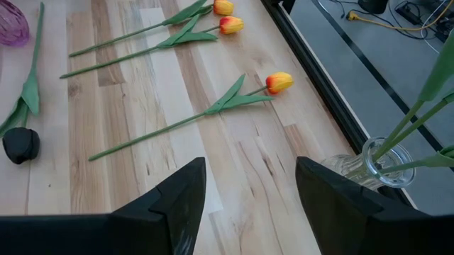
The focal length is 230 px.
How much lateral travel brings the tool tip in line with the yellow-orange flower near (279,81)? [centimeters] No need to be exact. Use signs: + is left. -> -7
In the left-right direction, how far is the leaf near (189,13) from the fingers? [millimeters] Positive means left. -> +92
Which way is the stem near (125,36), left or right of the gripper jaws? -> left
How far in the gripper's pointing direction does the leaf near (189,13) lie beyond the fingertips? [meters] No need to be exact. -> 0.41
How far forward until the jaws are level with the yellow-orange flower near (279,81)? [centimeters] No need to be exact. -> 29
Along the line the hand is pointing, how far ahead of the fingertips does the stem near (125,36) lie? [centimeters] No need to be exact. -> 35
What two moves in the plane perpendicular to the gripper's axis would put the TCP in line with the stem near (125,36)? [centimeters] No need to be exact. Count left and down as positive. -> +20, -7
